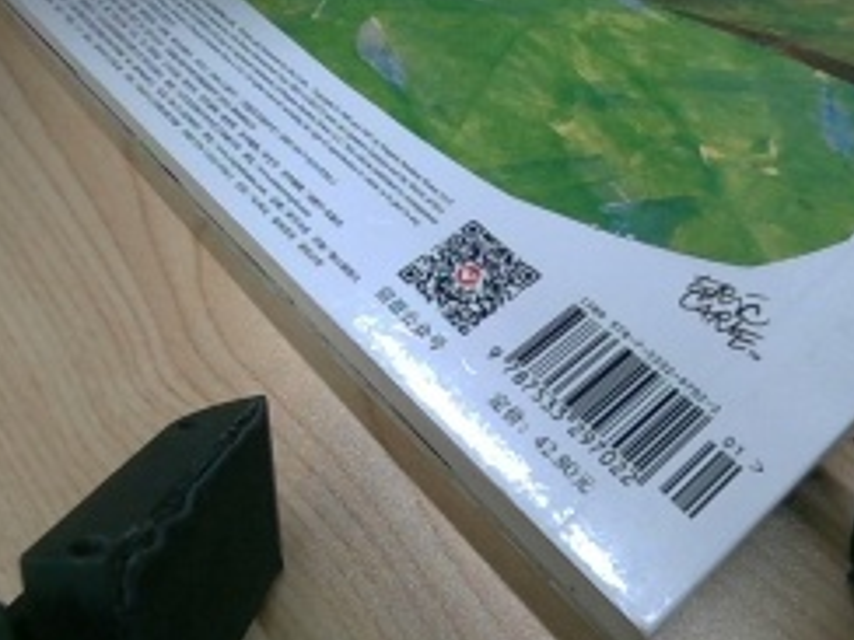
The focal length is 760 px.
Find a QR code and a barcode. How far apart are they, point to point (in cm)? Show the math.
QR code: pixel (470, 278), depth ≈ 10.6 cm
Barcode: pixel (610, 389), depth ≈ 9.7 cm
Difference across the image ≈ 2.4 cm
Depth difference = 10.6 - 9.7 = 0.9 cm
Straight-line distance = sqrt(difference across the image^2 + depth difference^2) = sqrt(2.4^2 + 0.9^2) = 2.6 cm
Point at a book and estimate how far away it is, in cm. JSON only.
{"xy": [624, 201], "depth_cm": 11.1}
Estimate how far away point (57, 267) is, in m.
0.12
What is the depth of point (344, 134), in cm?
12.0
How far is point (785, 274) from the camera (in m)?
0.10
